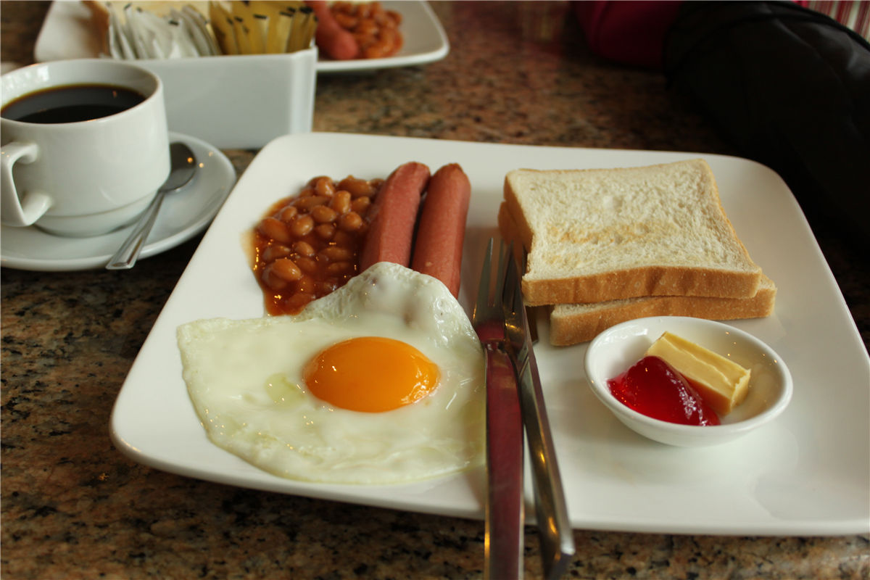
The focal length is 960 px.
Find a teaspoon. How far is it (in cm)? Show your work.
Location: (151, 214)
Opposite edges: (117, 269), (190, 148)
Size in the image = sqrt((190 - 117)^2 + (269 - 148)^2) = 141 px
Actual size ≈ 6.9 cm
Distance = focal length * actual size / size in the image = 960 * 6.9 / 141 = 47.0 cm
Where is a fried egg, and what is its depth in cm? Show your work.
Location: (344, 383)
Opposite edges: (188, 388), (483, 380)
Size in the image = sqrt((483 - 188)^2 + (388 - 380)^2) = 295 px
Actual size ≈ 10.9 cm
Distance = focal length * actual size / size in the image = 960 * 10.9 / 295 = 35.5 cm
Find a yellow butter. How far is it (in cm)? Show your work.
Location: (705, 371)
Opposite edges: (657, 339), (744, 398)
Size in the image = sqrt((744 - 657)^2 + (398 - 339)^2) = 105 px
Actual size ≈ 3.9 cm
Distance = focal length * actual size / size in the image = 960 * 3.9 / 105 = 35.7 cm
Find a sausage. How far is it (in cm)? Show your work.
Location: (444, 226)
Opposite edges: (438, 278), (451, 164)
Size in the image = sqrt((451 - 438)^2 + (278 - 164)^2) = 115 px
Actual size ≈ 5.4 cm
Distance = focal length * actual size / size in the image = 960 * 5.4 / 115 = 45.1 cm
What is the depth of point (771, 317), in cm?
41.4
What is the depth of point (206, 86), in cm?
53.0
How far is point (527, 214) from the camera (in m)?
0.454
